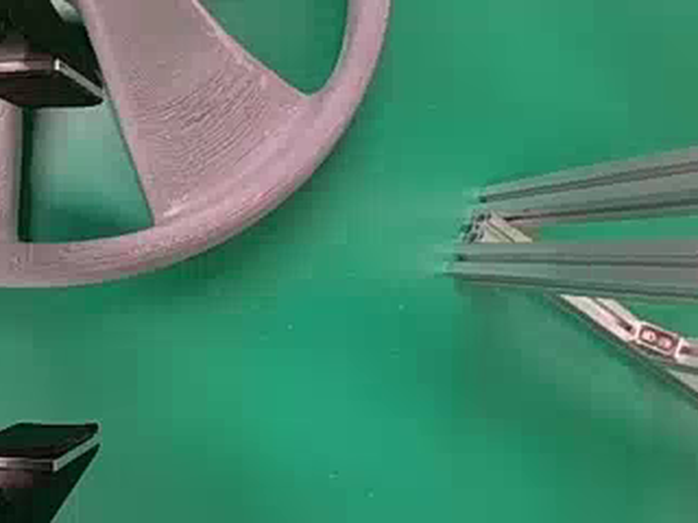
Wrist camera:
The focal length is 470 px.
For the log: distance between pixel 380,264 and the metal stand near 622,264? Give it in centimetres. A rough figure will do.

Roughly 12cm.

Along the viewing direction, how far away is the metal stand near 622,264? Give it in centimetres. A rough figure will do.

Roughly 19cm.

Is the gap between the camera and pixel 487,99 smaller than 39cm? (yes/no)

Yes.

Depth estimate for pixel 195,299, please. Give it in centimetres. A rough figure will do.

Roughly 22cm.

